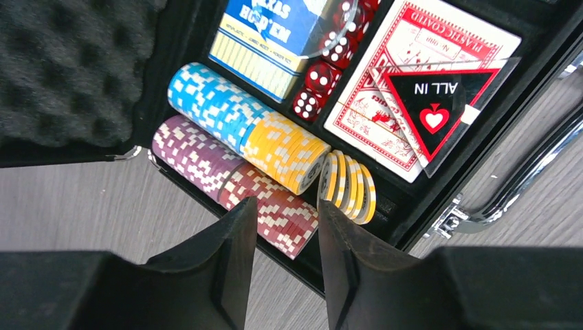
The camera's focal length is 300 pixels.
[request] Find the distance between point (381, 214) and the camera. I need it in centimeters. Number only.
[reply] 19.3
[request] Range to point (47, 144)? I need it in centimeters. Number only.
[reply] 20.0
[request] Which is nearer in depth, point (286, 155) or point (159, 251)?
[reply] point (286, 155)
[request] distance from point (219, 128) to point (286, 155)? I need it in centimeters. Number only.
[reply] 5.0
